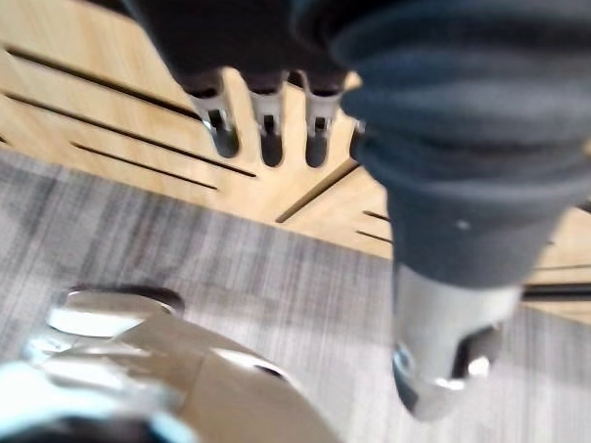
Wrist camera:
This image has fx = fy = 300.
Pixel (x=469, y=254) or the produce stand at (x=100, y=98): which one is farther away from the camera? Answer: produce stand at (x=100, y=98)
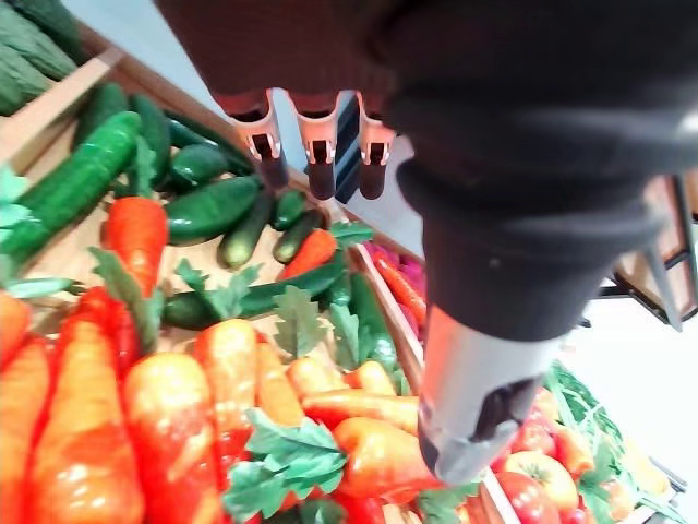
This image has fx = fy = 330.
Pixel (x=273, y=87) or the carrots at (x=224, y=385): which one is farther away from the camera? Answer: carrots at (x=224, y=385)
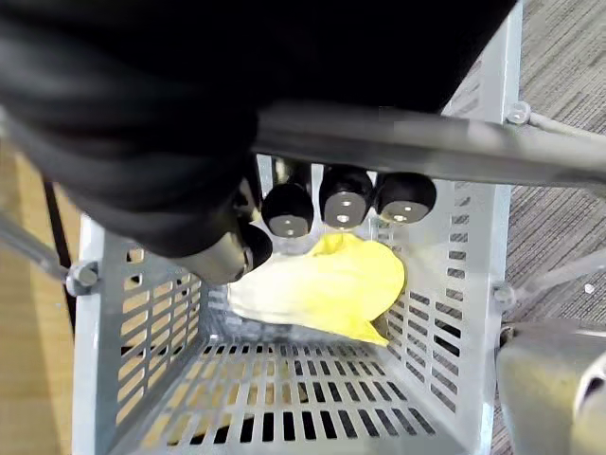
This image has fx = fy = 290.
Pixel (x=341, y=409) or pixel (x=550, y=391): which one is farther away from the camera? Answer: pixel (x=341, y=409)
